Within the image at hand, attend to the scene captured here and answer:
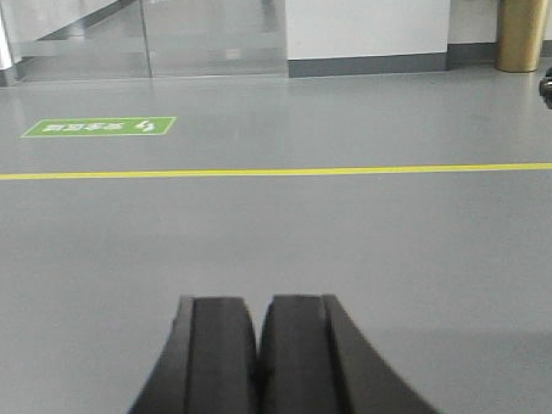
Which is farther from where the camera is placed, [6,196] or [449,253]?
[6,196]

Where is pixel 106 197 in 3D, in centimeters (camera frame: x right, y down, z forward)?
(-66.8, -3.7, 236.3)

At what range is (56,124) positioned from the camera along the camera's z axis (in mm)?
3205

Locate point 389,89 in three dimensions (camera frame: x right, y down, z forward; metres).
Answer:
(0.655, -0.683, 3.489)

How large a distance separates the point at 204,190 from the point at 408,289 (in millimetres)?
973

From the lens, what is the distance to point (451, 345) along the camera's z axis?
1527 millimetres

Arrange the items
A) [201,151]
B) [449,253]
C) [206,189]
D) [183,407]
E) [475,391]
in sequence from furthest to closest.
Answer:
[201,151], [206,189], [449,253], [475,391], [183,407]

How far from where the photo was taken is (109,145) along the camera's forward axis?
2883mm

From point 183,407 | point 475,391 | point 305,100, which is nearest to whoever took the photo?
point 183,407

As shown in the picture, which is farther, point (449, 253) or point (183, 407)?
point (449, 253)

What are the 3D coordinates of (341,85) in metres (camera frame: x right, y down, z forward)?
(0.396, -0.733, 3.618)

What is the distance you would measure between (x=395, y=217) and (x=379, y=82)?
5.633ft

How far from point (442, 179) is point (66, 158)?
1.669 meters

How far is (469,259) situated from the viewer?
1.867 metres

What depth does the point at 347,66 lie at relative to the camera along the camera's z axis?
3.814 m

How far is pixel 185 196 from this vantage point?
234.1 centimetres

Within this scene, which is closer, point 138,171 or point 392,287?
point 392,287

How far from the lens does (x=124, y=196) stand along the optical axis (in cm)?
236.6

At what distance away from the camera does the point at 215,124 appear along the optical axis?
3.077 m

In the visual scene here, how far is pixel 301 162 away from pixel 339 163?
0.162 meters

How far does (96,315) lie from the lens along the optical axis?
169.0 cm

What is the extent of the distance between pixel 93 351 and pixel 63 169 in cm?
129.9

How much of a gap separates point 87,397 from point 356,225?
3.417 feet
